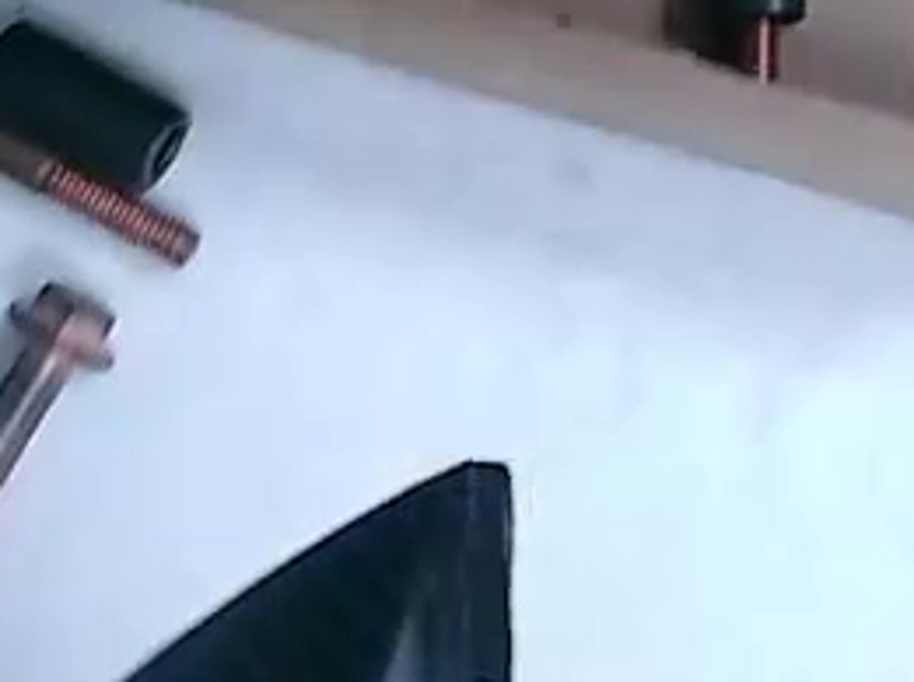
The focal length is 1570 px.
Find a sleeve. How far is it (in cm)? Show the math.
Position in the image: (85, 106)
Edges: (52, 152), (105, 58)
Size in the image = √((105 − 52)² + (152 − 58)²) = 108 px
Actual size ≈ 1.9 cm
Depth = focal length × actual size / size in the image = 1570 × 1.9 / 108 = 27.6 cm
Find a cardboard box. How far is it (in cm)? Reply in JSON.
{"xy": [516, 68], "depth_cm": 26.4}
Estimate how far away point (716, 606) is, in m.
0.298
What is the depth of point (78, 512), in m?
0.290
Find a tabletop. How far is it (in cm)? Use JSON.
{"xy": [866, 368], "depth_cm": 30.0}
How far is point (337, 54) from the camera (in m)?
0.294
